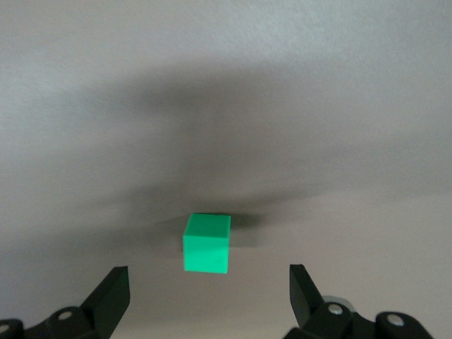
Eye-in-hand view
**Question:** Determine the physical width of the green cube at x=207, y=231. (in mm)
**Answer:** 37 millimetres.

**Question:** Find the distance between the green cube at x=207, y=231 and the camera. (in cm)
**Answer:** 22 centimetres.

